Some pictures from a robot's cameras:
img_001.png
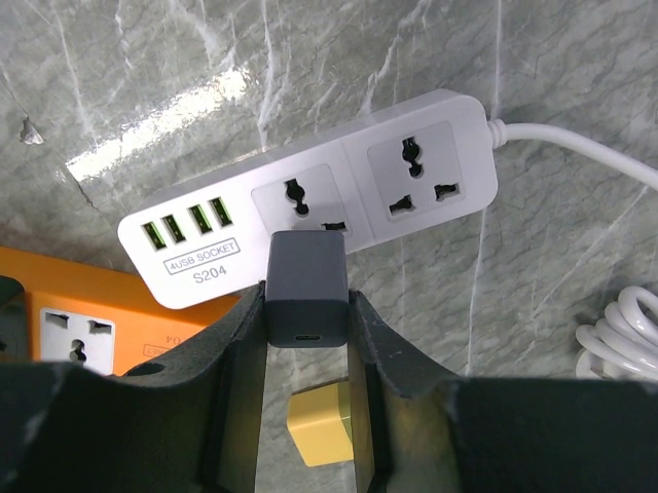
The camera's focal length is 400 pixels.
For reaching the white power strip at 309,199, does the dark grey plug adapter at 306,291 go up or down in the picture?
up
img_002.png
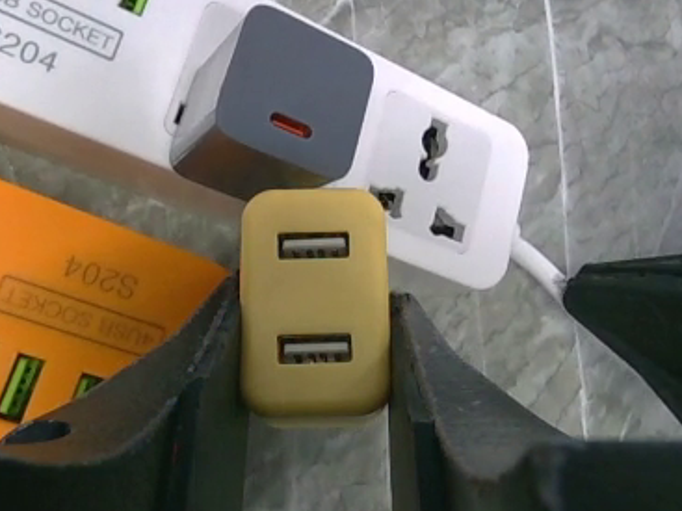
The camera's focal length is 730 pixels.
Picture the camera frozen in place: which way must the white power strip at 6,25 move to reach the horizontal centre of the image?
right
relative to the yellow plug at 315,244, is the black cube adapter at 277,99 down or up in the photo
up
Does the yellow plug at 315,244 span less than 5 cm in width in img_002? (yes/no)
Yes
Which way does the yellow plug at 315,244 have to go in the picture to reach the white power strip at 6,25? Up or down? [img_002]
up
